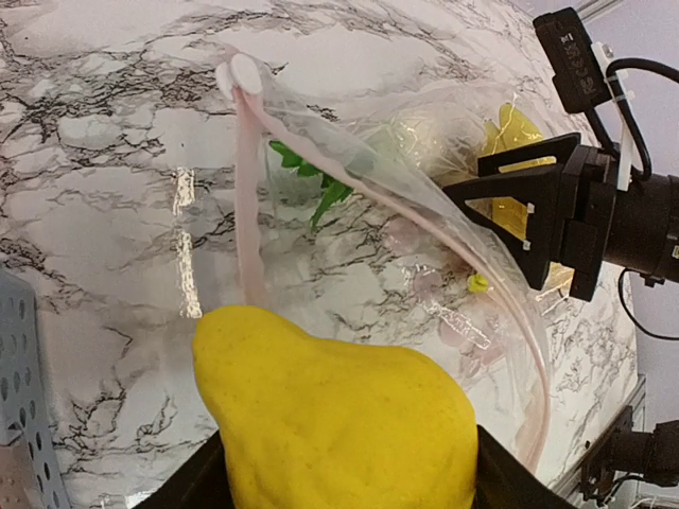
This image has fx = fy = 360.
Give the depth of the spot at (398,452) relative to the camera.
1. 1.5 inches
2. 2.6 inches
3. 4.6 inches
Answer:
2
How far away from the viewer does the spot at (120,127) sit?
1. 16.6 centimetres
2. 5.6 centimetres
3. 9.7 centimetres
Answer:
1
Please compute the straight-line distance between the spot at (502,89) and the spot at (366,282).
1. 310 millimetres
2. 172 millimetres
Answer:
1
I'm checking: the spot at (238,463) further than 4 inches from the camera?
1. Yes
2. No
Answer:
2
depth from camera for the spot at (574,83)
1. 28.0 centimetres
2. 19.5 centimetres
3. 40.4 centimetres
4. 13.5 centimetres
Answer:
4
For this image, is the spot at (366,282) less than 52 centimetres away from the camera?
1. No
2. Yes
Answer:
2
